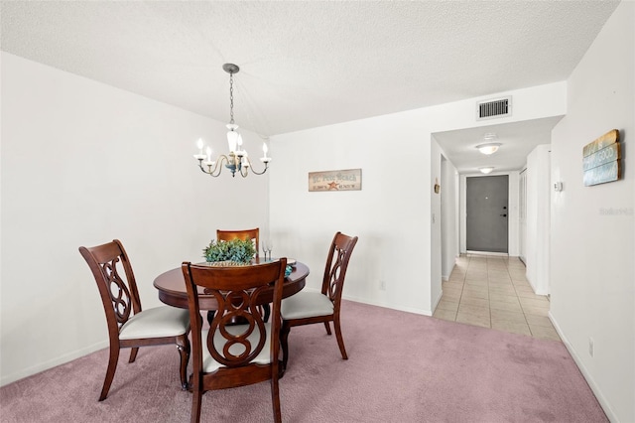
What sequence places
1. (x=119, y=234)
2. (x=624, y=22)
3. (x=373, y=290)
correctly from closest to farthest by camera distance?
1. (x=624, y=22)
2. (x=119, y=234)
3. (x=373, y=290)

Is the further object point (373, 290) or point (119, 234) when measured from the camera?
point (373, 290)

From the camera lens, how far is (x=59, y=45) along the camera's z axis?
2012 mm

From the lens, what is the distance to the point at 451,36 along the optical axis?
1903 mm

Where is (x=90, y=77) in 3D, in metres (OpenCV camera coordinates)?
(-1.97, -1.16, 2.50)

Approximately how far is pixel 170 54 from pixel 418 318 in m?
3.41

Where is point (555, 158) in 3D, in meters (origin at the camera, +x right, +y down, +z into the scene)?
(2.45, -0.55, 2.97)

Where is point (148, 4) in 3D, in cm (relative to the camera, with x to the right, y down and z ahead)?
(-94, -115, 160)

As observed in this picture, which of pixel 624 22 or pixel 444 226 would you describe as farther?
pixel 444 226

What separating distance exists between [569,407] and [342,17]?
2.76m

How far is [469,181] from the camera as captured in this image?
775 cm

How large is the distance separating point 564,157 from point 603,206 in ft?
3.53

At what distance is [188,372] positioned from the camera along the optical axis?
2160mm

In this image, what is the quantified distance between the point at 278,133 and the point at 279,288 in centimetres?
332

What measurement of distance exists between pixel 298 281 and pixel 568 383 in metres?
2.02

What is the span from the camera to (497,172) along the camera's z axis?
7113mm

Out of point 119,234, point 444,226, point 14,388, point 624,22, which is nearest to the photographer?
point 624,22

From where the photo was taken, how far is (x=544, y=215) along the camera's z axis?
4043 millimetres

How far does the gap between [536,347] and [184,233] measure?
12.1 ft

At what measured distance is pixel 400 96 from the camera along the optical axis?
9.70 feet

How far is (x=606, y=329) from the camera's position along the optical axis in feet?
5.79

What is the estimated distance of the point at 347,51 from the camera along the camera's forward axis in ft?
6.84
